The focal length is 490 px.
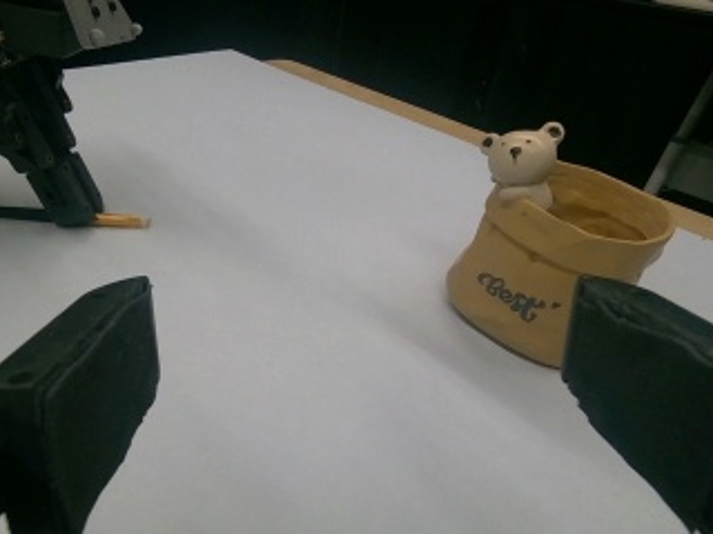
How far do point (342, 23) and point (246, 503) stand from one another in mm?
1563

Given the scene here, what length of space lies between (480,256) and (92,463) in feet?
0.681

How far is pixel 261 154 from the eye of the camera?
1.342 ft

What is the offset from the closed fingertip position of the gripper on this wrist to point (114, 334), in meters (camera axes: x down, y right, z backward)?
(0.004, -0.037, 0.040)

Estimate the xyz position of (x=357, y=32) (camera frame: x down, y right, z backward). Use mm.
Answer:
(-736, 1, -1516)

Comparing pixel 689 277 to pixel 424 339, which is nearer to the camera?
pixel 424 339

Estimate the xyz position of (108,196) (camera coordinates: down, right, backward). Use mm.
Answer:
(-49, -173, -323)

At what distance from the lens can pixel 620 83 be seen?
1.754 meters

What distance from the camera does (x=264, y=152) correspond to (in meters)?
0.412

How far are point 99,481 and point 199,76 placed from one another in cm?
57.3

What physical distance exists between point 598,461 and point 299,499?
0.125 m

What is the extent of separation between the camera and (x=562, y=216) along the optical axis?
0.881 ft

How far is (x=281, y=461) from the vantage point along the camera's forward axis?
186 mm

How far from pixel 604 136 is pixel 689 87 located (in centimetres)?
36.5

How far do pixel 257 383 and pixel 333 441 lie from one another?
4.3 centimetres

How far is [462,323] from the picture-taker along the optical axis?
10.54 inches

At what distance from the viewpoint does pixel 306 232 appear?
32.0 cm

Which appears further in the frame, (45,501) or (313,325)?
(313,325)

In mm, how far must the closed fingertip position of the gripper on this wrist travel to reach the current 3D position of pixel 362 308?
154

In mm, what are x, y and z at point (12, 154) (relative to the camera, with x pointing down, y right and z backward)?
(-59, -180, -238)

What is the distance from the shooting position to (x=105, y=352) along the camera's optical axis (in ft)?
0.227

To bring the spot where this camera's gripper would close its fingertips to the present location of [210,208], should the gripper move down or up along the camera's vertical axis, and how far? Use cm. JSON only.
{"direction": "up", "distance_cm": 4.7}

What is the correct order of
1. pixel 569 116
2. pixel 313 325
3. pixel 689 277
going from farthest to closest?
1. pixel 569 116
2. pixel 689 277
3. pixel 313 325

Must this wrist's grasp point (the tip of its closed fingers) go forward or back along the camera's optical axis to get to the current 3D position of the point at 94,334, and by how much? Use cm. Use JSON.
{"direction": "back", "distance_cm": 4.5}

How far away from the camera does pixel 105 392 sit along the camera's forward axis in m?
0.069

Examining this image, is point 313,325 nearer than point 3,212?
Yes

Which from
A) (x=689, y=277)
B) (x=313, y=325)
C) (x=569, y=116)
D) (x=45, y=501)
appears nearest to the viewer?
(x=45, y=501)
